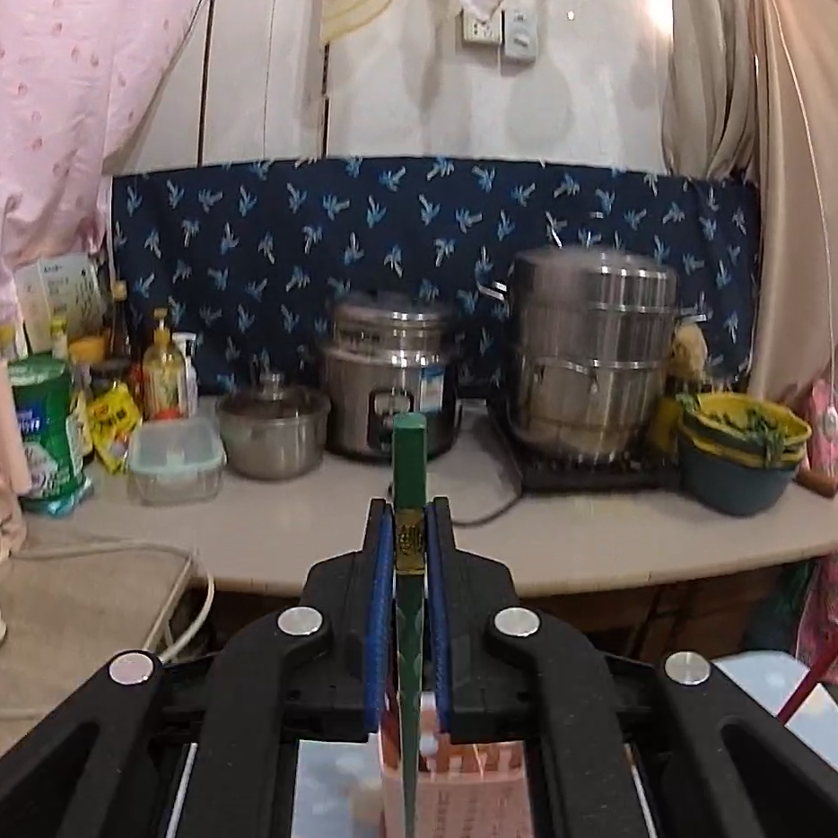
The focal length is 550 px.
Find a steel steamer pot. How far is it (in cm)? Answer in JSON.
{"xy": [592, 361], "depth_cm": 78.1}
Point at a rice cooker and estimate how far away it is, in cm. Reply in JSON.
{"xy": [390, 379], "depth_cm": 87.0}
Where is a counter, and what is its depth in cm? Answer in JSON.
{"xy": [588, 533], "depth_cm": 72.9}
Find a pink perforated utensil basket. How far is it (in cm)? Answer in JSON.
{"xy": [462, 811], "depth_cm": 26.7}
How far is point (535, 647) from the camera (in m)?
0.07
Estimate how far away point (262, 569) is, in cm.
62.1
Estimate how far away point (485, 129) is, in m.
1.15
